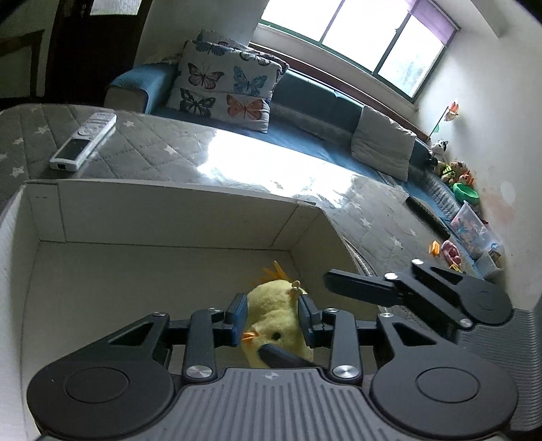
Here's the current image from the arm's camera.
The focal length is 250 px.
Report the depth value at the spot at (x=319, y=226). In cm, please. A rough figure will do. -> 25 centimeters.
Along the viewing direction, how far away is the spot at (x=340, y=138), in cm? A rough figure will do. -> 177 centimeters.
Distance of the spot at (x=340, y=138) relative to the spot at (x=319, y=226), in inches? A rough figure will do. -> 69 inches.
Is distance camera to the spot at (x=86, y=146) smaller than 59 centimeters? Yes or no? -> Yes.
